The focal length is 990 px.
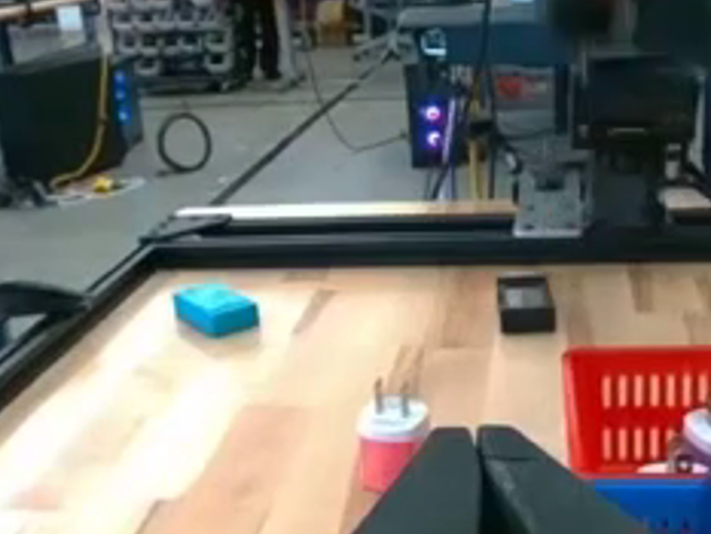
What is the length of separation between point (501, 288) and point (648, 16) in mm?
253

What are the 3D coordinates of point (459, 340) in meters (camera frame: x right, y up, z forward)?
(0.064, -0.045, 0.608)

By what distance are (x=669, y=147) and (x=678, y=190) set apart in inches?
3.55

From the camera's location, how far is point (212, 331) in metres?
0.646

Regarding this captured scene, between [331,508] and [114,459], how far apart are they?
12.8 cm

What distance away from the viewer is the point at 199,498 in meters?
0.459

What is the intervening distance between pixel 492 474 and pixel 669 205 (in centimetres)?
71.9

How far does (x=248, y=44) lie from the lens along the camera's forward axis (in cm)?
502.0

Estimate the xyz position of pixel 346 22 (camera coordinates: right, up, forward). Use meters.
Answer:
(-0.042, 1.216, 4.979)

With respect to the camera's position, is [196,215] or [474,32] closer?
[196,215]

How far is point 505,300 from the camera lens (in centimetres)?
63.2

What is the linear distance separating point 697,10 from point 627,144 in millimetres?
285

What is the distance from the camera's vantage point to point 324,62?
5.041 m

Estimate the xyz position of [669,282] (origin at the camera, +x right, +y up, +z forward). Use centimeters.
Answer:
(21.4, -1.1, 66.7)

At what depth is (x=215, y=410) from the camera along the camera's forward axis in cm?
54.4

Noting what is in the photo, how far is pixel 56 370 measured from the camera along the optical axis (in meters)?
0.617

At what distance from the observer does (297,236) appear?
780 millimetres

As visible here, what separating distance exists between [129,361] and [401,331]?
0.561 feet

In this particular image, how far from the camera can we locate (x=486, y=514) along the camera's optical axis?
85mm
